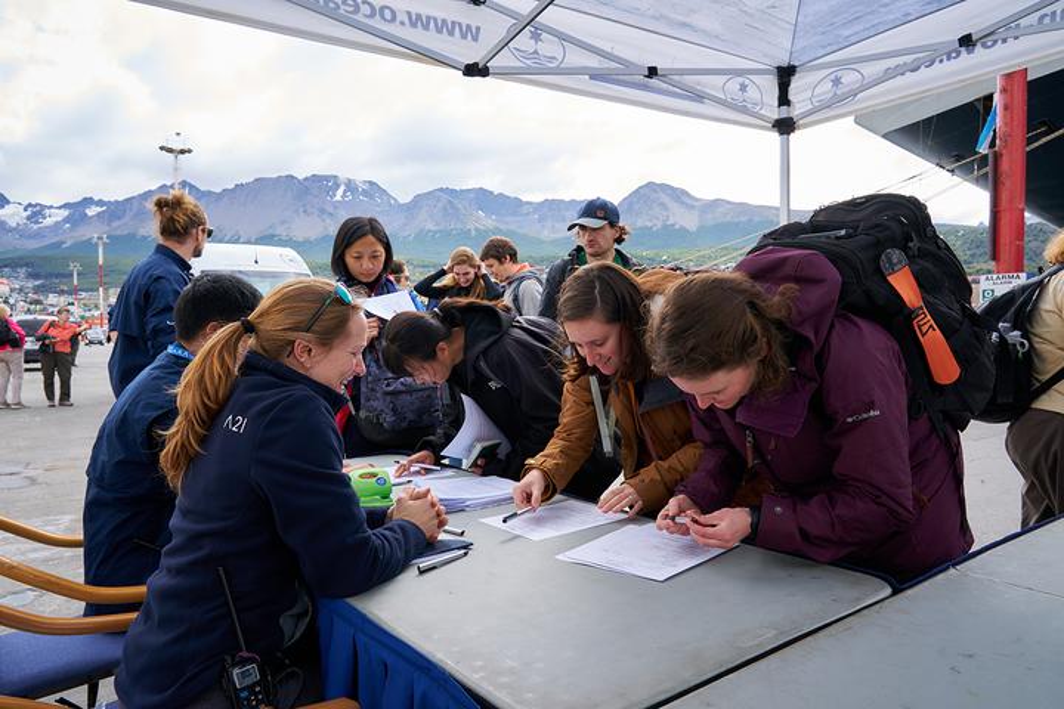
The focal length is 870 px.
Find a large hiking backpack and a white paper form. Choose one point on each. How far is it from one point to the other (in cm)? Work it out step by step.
Large hiking backpack: at (884, 303), depth ≈ 158.6 cm
White paper form: at (642, 553), depth ≈ 169.9 cm
Difference across the image ≈ 64.6 cm
Depth difference = 169.9 - 158.6 = 11.3 cm
Distance = √(difference across the image² + depth difference²) = √(64.6² + 11.3²) = 65.6 cm
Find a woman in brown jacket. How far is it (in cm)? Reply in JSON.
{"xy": [628, 399], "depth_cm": 212.0}
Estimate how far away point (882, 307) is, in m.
1.596
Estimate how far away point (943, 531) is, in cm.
168.5
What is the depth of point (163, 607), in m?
1.585
